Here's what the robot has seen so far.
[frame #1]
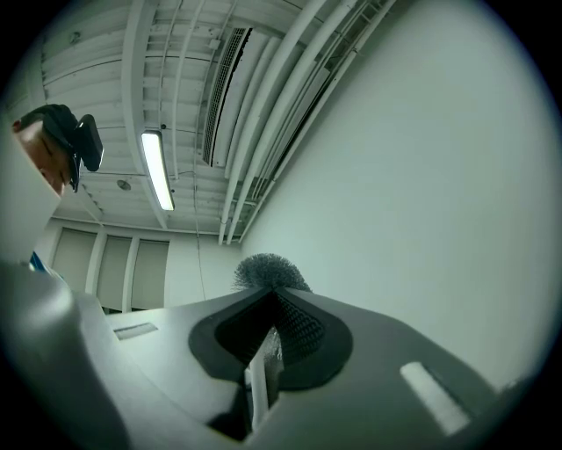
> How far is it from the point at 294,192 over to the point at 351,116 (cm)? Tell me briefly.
My estimate is 75.8 centimetres.
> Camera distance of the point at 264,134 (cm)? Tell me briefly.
I'd estimate 100.4 centimetres.
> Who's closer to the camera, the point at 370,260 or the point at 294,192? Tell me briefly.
It looks like the point at 370,260 is nearer.
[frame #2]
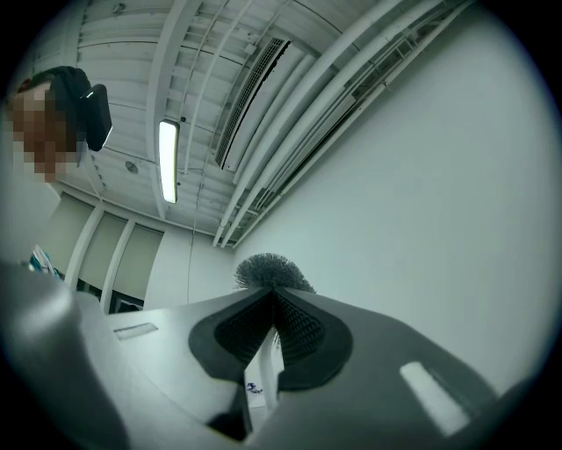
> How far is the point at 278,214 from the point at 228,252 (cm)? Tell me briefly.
It comes to 177.2 centimetres.
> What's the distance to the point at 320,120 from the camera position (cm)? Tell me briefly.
Approximately 90.4 centimetres.
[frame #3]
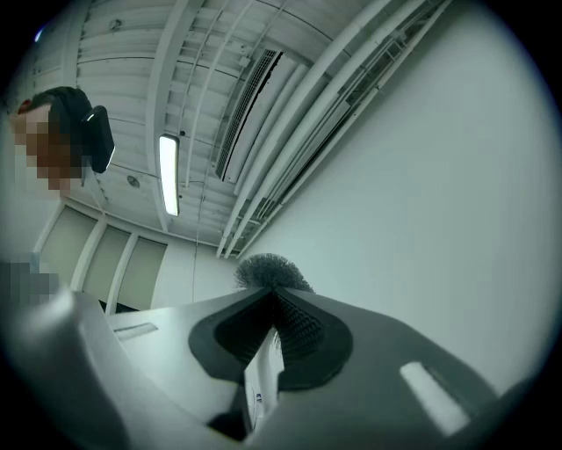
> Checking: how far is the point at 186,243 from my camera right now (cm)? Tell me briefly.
242.2 centimetres from the camera.
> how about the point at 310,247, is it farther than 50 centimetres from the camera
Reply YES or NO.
YES.
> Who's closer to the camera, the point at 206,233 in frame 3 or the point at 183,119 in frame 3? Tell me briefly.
The point at 183,119 in frame 3 is in front.
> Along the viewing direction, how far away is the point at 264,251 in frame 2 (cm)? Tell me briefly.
Roughly 161.1 centimetres from the viewpoint.
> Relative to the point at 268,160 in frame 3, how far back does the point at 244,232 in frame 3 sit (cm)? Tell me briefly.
The gap is 122.8 centimetres.
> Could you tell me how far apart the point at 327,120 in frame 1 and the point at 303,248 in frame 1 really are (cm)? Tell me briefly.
My estimate is 105.0 centimetres.
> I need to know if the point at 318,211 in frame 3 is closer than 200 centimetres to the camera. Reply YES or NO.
YES.
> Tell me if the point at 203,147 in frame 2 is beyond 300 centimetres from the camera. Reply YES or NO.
NO.
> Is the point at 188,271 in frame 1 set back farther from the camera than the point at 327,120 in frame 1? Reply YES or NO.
YES.
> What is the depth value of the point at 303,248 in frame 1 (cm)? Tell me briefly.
It's roughly 103.3 centimetres from the lens.
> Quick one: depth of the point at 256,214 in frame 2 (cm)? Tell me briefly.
It's 184.2 centimetres away.
